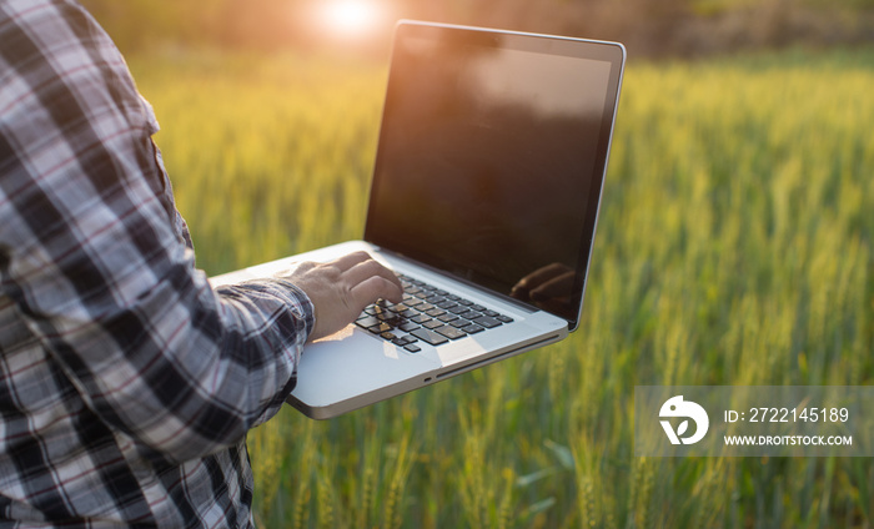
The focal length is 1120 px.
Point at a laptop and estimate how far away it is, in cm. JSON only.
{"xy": [468, 208], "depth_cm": 118.9}
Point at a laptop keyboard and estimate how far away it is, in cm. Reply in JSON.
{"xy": [427, 317], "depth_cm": 108.1}
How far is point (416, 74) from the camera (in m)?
1.226
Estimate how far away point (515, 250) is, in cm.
113.8
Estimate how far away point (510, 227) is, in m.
1.147
